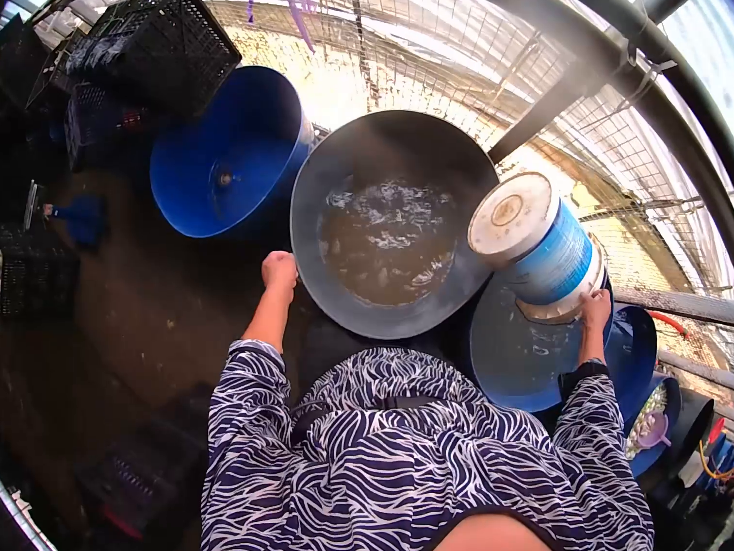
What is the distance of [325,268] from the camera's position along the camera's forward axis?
1099mm

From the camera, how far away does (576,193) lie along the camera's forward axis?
1628 millimetres

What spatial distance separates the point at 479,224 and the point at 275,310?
474 millimetres

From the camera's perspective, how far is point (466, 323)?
737 millimetres

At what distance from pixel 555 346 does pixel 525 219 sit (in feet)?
2.029

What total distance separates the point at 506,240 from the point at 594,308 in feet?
0.773

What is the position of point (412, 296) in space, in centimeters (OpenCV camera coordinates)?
(17.2, 7.8, 110.6)

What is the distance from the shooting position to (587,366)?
37.8 centimetres

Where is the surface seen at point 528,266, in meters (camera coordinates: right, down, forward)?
(0.320, -0.017, 0.529)

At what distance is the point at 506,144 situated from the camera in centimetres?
62.2

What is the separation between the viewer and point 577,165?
1589mm

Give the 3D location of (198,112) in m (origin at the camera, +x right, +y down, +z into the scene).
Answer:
(-0.542, -0.522, 0.735)

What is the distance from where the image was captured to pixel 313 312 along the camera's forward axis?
0.868 metres

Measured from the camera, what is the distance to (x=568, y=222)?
0.486 meters

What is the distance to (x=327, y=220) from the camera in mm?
1084

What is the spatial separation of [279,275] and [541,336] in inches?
34.02
